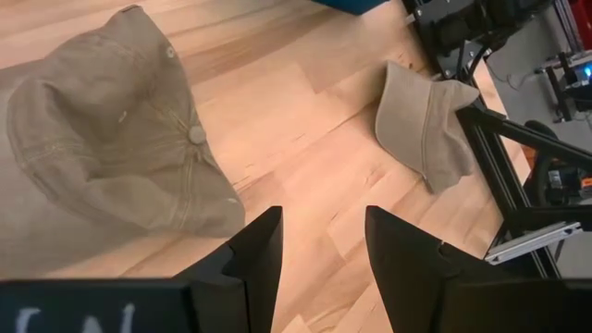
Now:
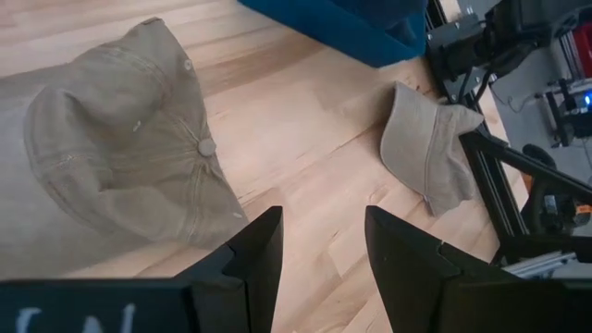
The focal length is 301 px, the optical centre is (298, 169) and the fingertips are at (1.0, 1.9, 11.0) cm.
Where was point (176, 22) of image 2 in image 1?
[157, 10]
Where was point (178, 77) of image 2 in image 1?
[162, 64]
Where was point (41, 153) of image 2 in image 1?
[24, 144]
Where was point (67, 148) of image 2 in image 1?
[50, 139]
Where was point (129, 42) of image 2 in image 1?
[109, 30]
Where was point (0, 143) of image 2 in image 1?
out of view
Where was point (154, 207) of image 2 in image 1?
[145, 196]
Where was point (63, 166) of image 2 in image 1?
[47, 157]
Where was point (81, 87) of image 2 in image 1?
[62, 77]
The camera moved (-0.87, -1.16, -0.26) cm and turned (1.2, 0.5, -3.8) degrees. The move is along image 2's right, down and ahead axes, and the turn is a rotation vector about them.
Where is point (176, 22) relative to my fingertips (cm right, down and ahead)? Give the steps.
Same point in image 1: (157, 10)
Lens distortion: small
Without the rotation = (157, 10) rotated by (-1.2, -0.5, 3.8) degrees = (166, 8)
Disparity in y = 8 - 22 = -14 px
Pixels from centre = 8 - 169 = -161 px
Depth = (focal length * move down - pixels from centre * move ahead) / disparity = (301 * (-1.16) - (-161) * (-0.26)) / (-14) = (-349.16 - 41.86) / (-14) = -391.02 / (-14) = 27.9 cm
Right of the camera: about -11.5 cm
Down from the camera: about -13.8 cm
From the fingertips = (right, down, depth) - fingertips = (-11.5, -13.8, 27.9) - (1.0, 1.9, 11.0) = (-12.5, -15.7, 16.9) cm
Between the fingers? no
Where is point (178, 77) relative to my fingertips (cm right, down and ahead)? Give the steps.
Same point in image 1: (162, 64)
Lens distortion: small
Without the rotation = (162, 64) rotated by (-1.2, -0.5, 3.8) degrees = (167, 62)
Disparity in y = 62 - 77 = -15 px
Pixels from centre = 62 - 169 = -107 px
Depth = (focal length * move down - pixels from centre * move ahead) / disparity = (301 * (-1.16) - (-107) * (-0.26)) / (-15) = (-349.16 - 27.82) / (-15) = -376.98 / (-15) = 25.1 cm
Right of the camera: about -10.1 cm
Down from the camera: about -7.8 cm
From the fingertips = (right, down, depth) - fingertips = (-10.1, -7.8, 25.1) - (1.0, 1.9, 11.0) = (-11.1, -9.7, 14.1) cm
Between the fingers? no
